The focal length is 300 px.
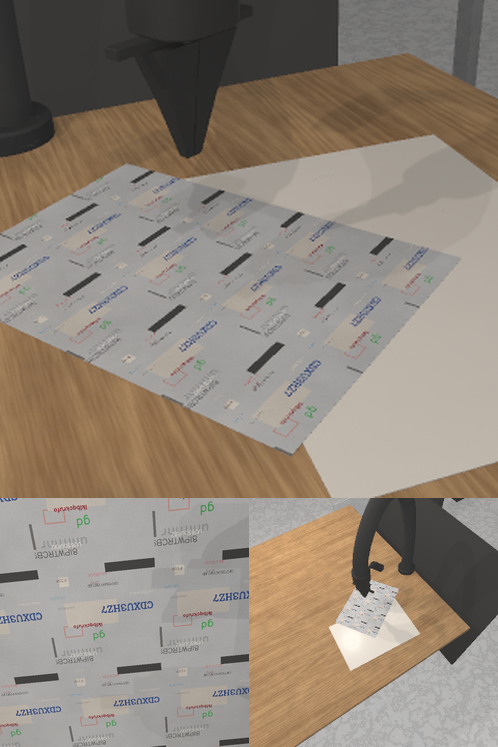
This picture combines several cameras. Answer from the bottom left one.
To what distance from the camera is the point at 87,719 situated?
0.722 feet

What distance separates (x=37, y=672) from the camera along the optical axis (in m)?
0.206

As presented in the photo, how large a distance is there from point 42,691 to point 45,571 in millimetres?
86

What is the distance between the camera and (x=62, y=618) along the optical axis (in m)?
0.193

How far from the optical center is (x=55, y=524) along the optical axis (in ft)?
0.567

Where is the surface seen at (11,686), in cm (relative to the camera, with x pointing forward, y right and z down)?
(20.9, -7.9, 4.5)

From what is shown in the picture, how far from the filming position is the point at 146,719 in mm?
222

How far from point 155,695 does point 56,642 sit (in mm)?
80

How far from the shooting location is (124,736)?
226 mm

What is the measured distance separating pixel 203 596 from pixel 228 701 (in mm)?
83

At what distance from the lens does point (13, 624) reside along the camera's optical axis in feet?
0.634

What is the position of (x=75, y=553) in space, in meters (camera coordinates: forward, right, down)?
(0.179, -0.029, -0.041)

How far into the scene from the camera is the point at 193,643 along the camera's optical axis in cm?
20.2

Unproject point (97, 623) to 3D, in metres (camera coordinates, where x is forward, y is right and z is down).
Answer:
(0.195, -0.017, 0.001)

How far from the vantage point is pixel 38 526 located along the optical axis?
0.567 feet
